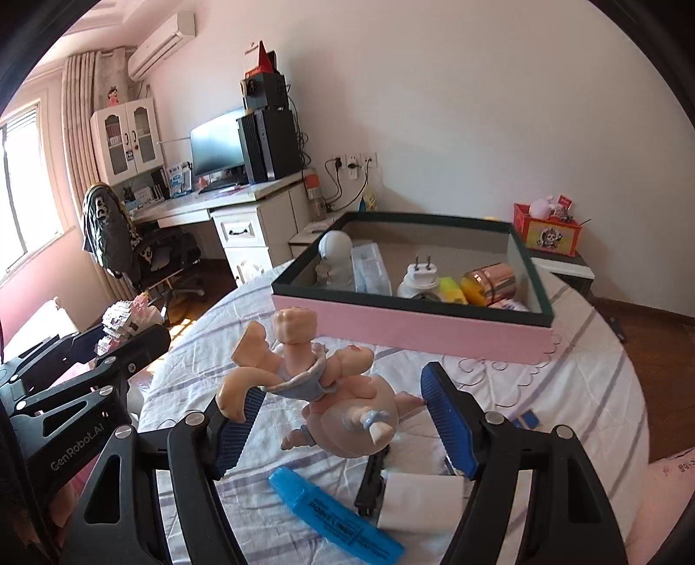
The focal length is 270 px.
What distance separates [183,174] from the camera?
67.68 inches

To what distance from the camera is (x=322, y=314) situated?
10.61 inches

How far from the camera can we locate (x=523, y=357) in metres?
0.206

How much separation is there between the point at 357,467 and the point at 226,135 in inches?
67.84

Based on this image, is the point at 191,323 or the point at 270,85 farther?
the point at 191,323

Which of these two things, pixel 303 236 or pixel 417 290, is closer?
pixel 417 290

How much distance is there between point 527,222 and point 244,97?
1468 mm

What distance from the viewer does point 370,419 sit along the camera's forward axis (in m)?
0.079

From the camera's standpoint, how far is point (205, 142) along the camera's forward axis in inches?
53.20

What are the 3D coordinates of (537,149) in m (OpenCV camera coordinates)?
(0.960, -0.727, 0.898)

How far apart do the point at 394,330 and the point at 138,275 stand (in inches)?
70.47

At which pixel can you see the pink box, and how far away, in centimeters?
(413, 326), 23.6 centimeters

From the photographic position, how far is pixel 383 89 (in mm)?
1026

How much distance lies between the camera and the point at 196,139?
1356 millimetres

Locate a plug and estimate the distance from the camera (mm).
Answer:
(419,278), 256 mm

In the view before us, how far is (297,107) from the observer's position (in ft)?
3.983

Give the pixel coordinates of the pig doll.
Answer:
[330,391]

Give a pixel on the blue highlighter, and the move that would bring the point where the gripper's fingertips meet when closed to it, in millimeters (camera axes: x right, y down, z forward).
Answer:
(335, 517), offset (-6, 98, -6)

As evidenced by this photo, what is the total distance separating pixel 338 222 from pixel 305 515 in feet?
1.286

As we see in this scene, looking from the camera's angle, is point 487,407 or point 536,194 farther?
point 536,194

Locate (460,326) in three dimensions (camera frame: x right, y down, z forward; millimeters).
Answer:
(103, 25, 216)
